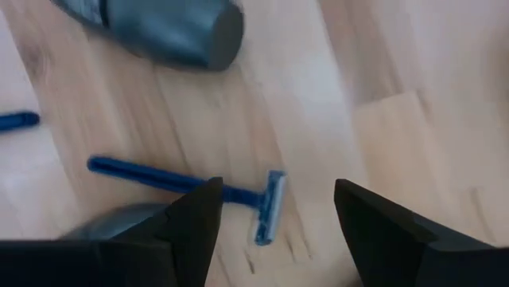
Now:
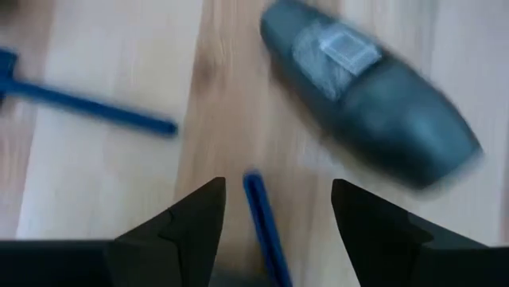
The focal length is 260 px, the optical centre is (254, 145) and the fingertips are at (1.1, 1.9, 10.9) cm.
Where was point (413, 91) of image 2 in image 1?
out of view
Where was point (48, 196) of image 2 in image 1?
out of view
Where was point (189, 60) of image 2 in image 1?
[14, 52]
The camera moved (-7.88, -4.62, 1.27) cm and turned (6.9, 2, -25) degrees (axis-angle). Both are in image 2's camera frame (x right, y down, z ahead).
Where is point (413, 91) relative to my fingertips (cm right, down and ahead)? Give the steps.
In image 1: out of view, so can't triangulate
Depth ≈ 10.1 cm
Right of the camera = (x − centre x) × depth / focal length = (413 − 254) × 10.1 / 260 = 6.2 cm
Down from the camera = (y − centre y) × depth / focal length = (91 − 145) × 10.1 / 260 = -2.1 cm
Offset = (right, down, depth) − fingertips = (6.2, -2.1, 10.1) − (1.1, 1.9, 10.9) = (5.1, -4.0, -0.8) cm
Would closing now pinch that exact spot? no
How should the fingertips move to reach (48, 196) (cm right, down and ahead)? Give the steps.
In image 1: out of view, so can't triangulate
Depth ≈ 14.5 cm
Right of the camera ≈ -11.7 cm
Down from the camera ≈ 2.9 cm
Offset = (right, down, depth) − fingertips = (-11.7, 2.9, 14.5) − (1.1, 1.9, 10.9) = (-12.8, 1.0, 3.6) cm
Would closing now pinch that exact spot? no
